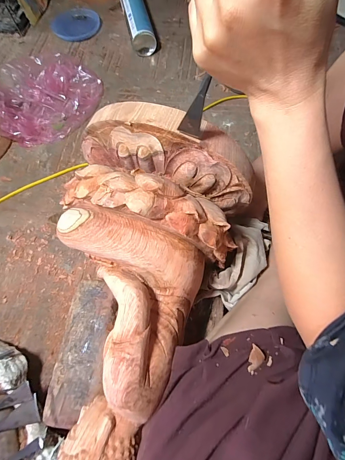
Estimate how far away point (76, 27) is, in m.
0.747
